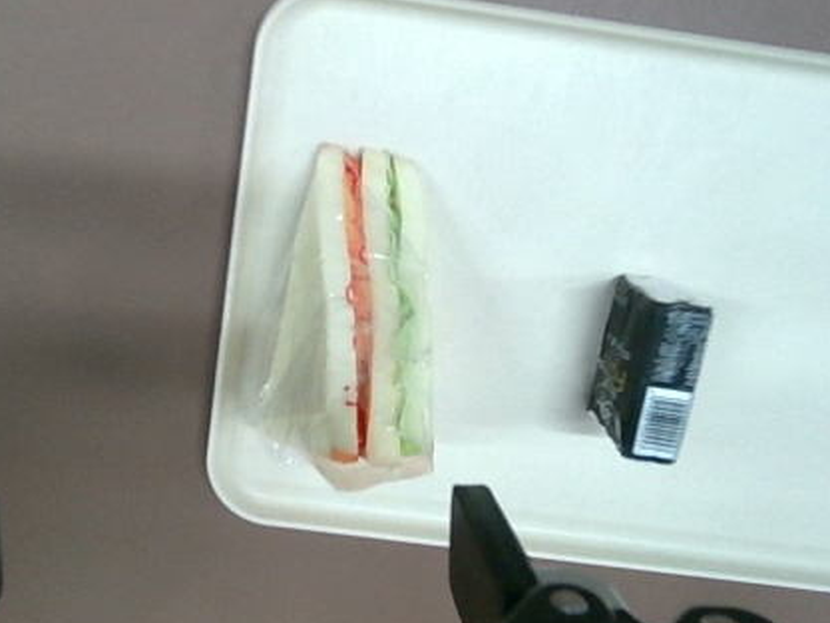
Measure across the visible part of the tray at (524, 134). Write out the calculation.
Physical span ≈ 27.0 cm
Edges: (571, 562), (636, 29)
Apparent span = sqrt((636 - 571)^2 + (562 - 29)^2) = 537 px
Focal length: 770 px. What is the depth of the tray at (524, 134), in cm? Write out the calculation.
Depth = focal length * physical span / apparent span = 770 * 27.0 / 537 = 38.7 cm
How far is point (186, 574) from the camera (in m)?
0.404
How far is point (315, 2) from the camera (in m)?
0.352
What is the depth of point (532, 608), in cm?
10.5
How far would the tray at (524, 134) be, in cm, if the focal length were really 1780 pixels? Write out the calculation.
Depth = focal length * physical span / apparent span = 1780 * 27.0 / 537 = 89.5 cm
